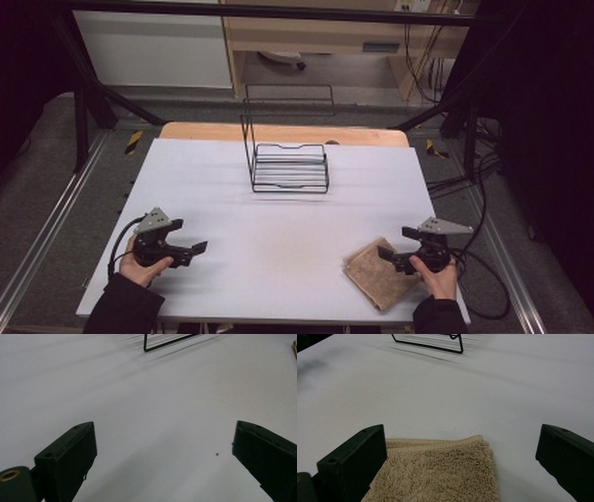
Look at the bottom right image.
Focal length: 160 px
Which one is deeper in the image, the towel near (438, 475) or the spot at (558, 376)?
the spot at (558, 376)

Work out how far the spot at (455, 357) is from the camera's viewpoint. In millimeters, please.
271 mm

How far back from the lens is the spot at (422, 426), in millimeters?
192 mm

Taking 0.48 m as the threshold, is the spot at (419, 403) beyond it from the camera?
no

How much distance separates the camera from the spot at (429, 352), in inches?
12.0 in

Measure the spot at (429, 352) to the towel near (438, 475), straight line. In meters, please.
0.245 m

